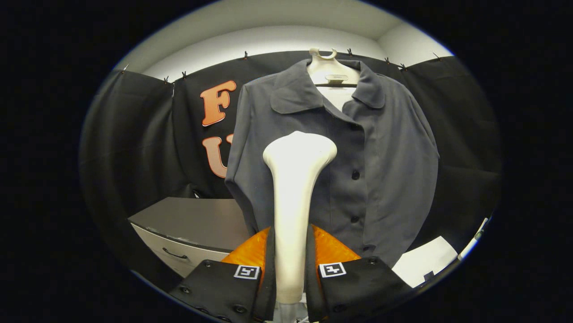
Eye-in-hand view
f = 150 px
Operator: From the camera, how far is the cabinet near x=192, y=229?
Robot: 32 cm
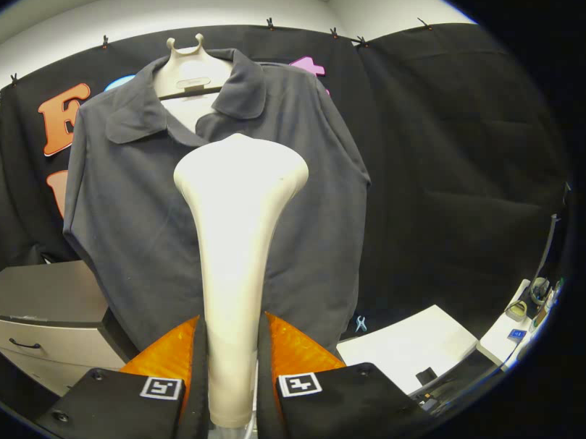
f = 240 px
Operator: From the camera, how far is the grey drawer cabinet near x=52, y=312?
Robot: 23 cm
